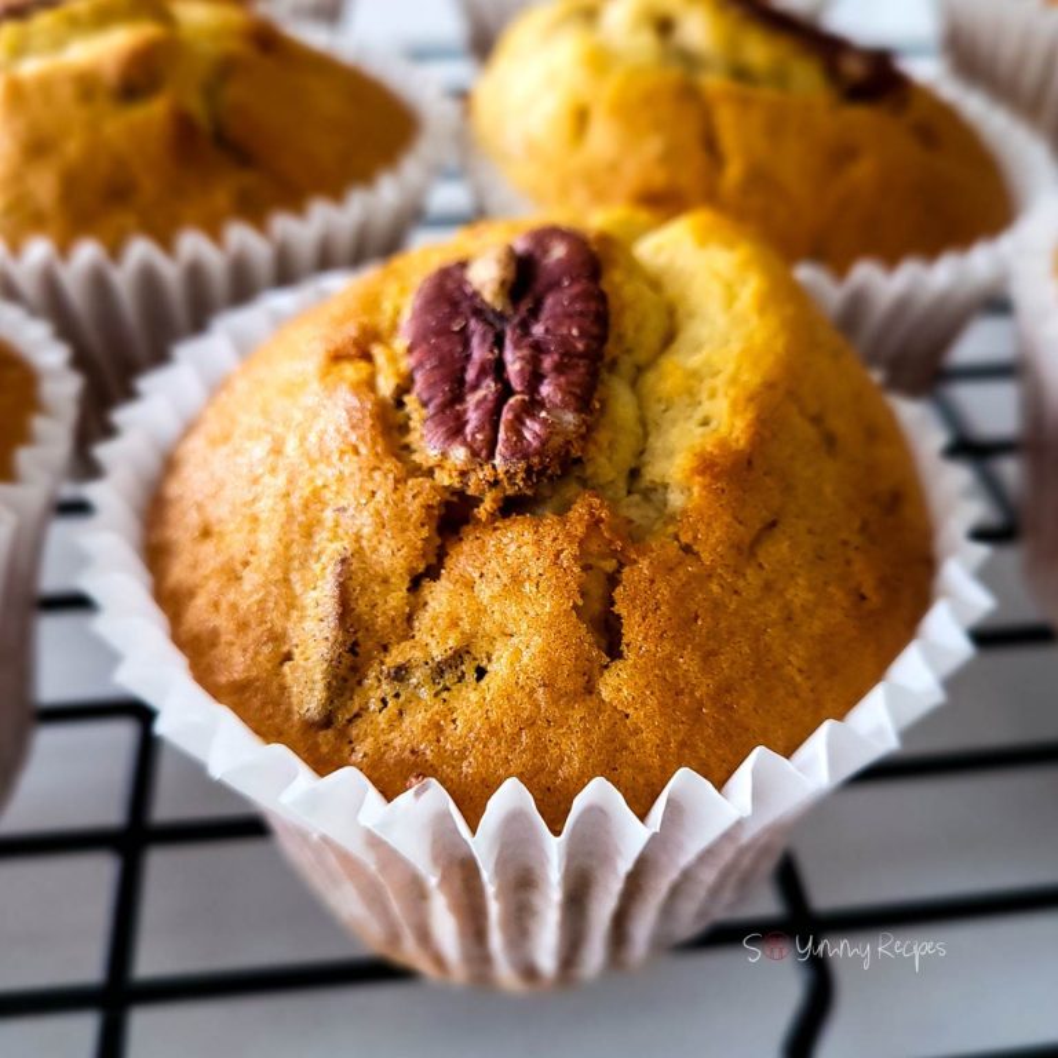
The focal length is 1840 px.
[request] Any idea how wide the white paper liner @ (510, 854) is? Give it in meters.
[reply] about 0.060 m
[request] Can you estimate how wide the toasted pecan nut @ (509, 357) actually is? Give it in meters.
[reply] about 0.016 m
[request] For a two-finger grasp, how wide is the muffin @ (547, 520)? Give it in meters.
[reply] about 0.063 m
